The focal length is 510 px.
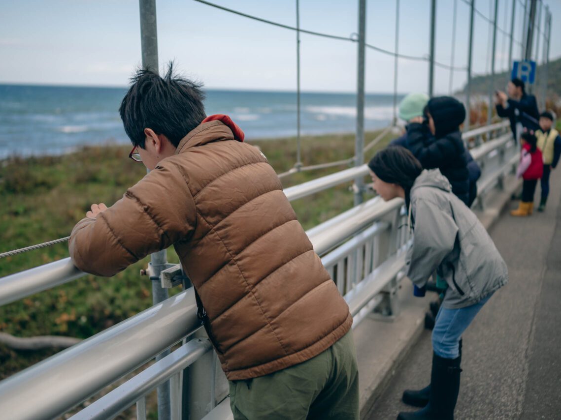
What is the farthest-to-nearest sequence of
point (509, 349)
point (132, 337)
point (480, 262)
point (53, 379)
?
point (509, 349) > point (480, 262) > point (132, 337) > point (53, 379)

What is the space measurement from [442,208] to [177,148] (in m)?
1.43

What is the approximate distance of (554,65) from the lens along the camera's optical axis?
2722cm

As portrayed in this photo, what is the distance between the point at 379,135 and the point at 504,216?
12.6 ft

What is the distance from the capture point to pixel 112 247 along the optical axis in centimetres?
129

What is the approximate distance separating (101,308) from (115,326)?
790 cm

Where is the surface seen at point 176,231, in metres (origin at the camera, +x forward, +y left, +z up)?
(1.32, 0.27, -0.06)

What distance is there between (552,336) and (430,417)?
168cm

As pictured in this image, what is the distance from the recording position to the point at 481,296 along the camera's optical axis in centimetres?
251

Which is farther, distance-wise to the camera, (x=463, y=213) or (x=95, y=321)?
(x=95, y=321)

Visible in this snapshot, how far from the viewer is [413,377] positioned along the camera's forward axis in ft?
11.1

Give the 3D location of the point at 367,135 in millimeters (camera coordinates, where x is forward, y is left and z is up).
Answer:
(38498, -6609, 5688)

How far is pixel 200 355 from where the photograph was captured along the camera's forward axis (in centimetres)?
172

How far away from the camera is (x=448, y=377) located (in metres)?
2.70

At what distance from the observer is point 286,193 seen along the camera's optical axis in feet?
8.45

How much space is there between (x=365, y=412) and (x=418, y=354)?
0.92 meters

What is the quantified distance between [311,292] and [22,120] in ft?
195

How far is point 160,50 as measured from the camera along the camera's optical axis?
1941 millimetres

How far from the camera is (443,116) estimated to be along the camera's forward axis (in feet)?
11.7

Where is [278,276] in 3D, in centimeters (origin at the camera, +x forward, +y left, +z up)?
(146, 1, -19)

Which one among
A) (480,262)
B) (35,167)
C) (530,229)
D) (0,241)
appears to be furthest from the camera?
(35,167)

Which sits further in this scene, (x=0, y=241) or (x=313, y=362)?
(x=0, y=241)

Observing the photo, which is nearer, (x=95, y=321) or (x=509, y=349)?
(x=509, y=349)
